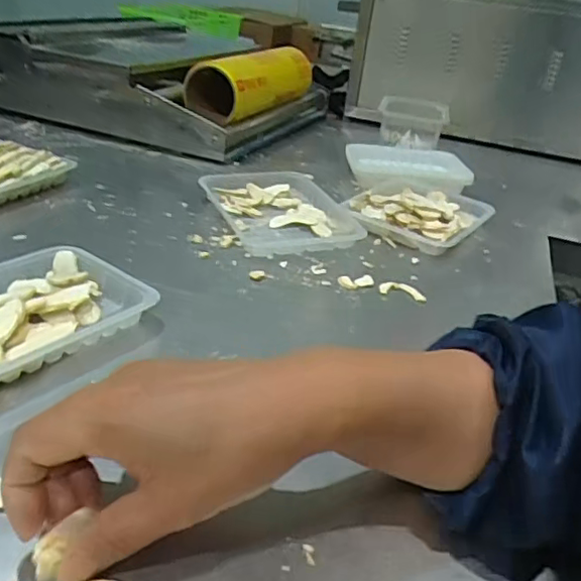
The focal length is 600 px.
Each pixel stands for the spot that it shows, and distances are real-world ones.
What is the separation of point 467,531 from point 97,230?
0.457 meters

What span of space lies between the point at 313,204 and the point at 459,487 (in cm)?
44.6

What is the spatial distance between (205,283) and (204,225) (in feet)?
0.441

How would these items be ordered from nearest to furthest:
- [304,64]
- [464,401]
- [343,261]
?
[464,401], [343,261], [304,64]

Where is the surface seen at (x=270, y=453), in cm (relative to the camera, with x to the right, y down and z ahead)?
(-0.9, 7.1, 26.1)

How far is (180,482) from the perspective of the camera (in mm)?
254

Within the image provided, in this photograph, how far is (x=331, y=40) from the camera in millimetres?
1450

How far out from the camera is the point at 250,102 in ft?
3.204

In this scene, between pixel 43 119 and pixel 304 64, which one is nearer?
pixel 43 119

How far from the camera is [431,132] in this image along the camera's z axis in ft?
3.821

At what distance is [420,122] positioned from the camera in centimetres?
111.2

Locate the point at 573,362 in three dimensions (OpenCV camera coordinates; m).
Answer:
(0.144, 0.037, 0.305)

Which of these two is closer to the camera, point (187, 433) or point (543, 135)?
point (187, 433)

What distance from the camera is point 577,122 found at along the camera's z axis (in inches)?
49.67

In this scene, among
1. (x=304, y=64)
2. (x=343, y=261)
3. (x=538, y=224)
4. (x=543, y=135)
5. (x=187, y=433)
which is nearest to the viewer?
(x=187, y=433)

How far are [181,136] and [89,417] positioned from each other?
721 mm

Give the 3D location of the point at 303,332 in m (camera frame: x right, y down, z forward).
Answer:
(0.010, 0.034, 0.483)

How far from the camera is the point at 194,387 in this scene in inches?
10.33

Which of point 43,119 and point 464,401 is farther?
point 43,119

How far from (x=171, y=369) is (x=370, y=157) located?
0.682 metres

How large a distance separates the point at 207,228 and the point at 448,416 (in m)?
0.404

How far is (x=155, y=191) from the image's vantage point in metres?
0.713

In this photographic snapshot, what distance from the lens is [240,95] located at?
88.5cm
